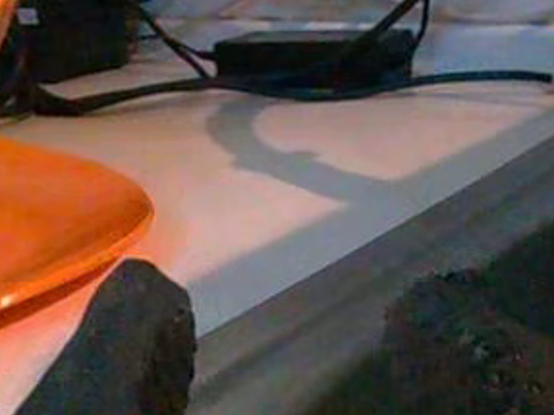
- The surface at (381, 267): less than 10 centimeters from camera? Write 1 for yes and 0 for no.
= 0
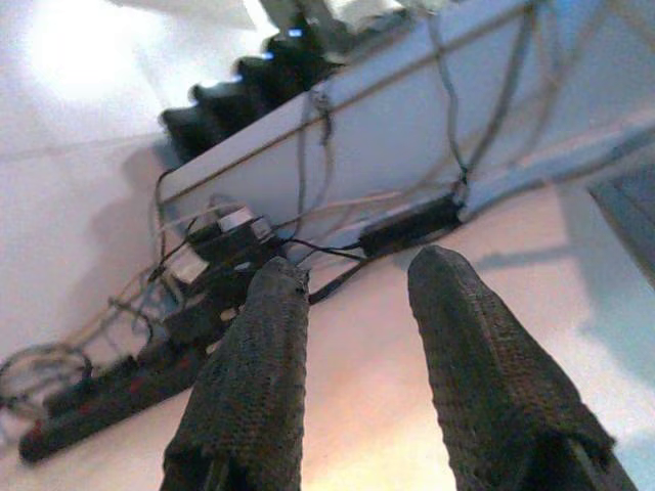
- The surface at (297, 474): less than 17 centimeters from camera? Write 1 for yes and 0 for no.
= 1
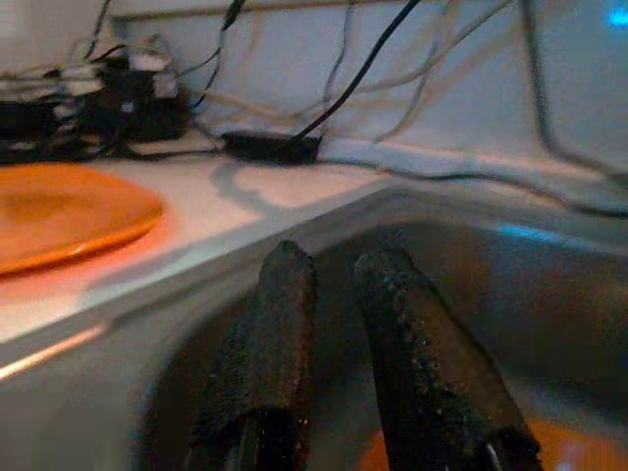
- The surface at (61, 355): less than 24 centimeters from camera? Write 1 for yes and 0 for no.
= 1
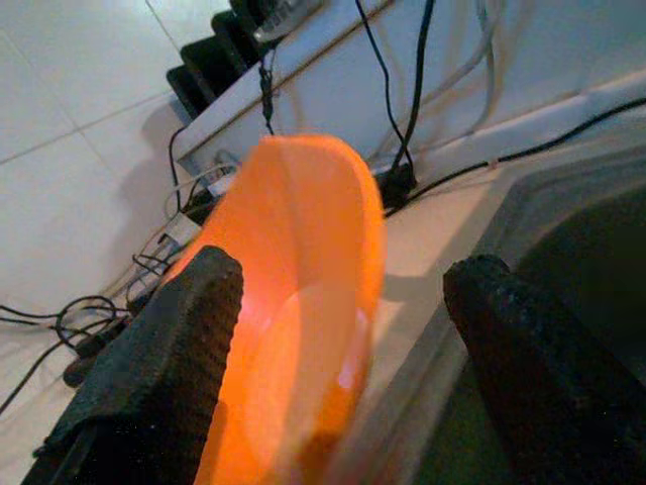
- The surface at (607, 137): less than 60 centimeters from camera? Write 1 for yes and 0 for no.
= 1
